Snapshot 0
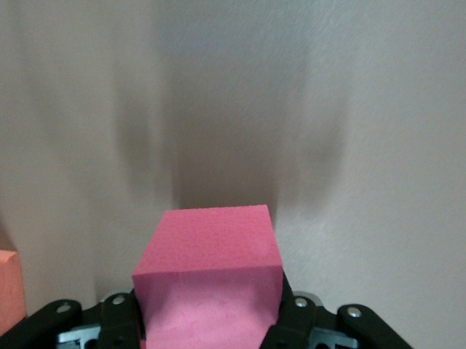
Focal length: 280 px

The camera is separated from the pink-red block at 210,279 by 0.110 m.
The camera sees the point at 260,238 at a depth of 0.129 m.
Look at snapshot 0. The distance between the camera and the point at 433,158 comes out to 0.166 m.
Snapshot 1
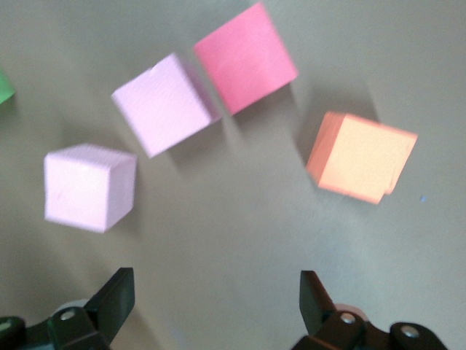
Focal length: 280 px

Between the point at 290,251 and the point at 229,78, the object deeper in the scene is the point at 290,251.
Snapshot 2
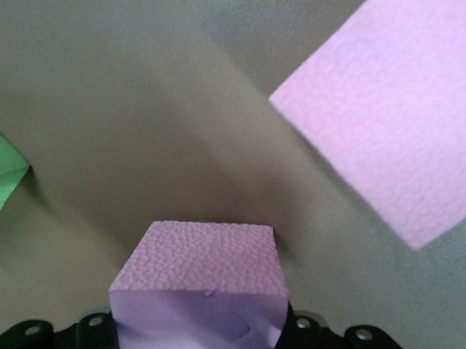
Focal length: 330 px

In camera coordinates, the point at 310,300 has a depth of 0.170 m.
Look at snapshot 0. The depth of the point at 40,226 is 0.214 m.
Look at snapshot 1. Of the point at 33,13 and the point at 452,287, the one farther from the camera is the point at 452,287.
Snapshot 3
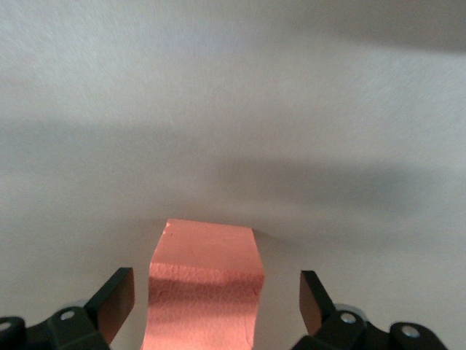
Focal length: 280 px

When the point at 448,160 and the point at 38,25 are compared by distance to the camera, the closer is the point at 38,25.
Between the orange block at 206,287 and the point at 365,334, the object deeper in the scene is the orange block at 206,287.
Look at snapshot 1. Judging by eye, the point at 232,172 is 0.301 m from the camera.
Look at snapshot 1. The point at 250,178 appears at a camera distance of 0.301 m.
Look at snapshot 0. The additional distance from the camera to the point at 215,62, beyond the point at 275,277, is 0.061 m.
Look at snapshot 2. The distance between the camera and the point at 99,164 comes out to 0.172 m.
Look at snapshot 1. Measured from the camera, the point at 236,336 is 0.360 m away.
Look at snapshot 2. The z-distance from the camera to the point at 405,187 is 0.086 m.
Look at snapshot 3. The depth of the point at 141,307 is 0.213 m.
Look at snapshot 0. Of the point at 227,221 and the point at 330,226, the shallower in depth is the point at 227,221.
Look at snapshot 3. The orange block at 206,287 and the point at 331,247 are 0.108 m apart.
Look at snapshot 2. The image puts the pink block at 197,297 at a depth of 0.110 m.
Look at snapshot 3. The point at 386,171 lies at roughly 0.198 m from the camera.
